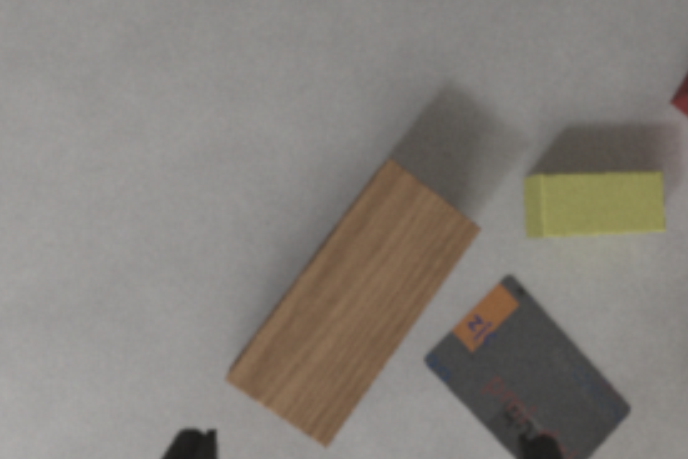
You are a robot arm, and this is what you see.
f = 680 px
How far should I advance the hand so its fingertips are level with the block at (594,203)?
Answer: 15.2 cm.
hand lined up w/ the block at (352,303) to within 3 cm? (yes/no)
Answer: Yes.
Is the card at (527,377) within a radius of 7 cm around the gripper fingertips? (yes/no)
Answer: No.
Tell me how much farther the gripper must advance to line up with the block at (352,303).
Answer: 10.9 cm.
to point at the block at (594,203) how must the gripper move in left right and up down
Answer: 8.2 cm right, 1.7 cm up.
